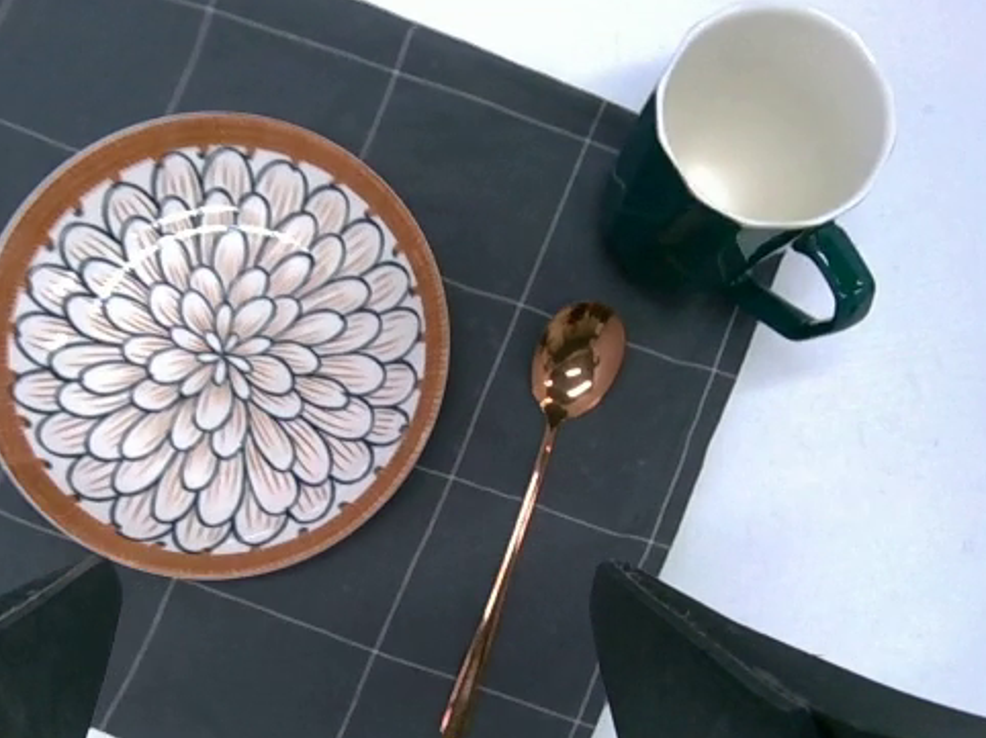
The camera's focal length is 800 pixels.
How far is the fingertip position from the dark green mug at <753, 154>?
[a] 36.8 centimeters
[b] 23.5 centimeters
[b]
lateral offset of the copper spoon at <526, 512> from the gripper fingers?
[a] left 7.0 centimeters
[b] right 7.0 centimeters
[b]
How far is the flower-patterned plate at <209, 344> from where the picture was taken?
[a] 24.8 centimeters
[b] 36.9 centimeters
[b]
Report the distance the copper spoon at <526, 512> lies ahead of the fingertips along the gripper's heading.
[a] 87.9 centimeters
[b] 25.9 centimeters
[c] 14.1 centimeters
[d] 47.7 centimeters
[c]
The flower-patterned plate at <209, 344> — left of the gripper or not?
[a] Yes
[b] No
[a]
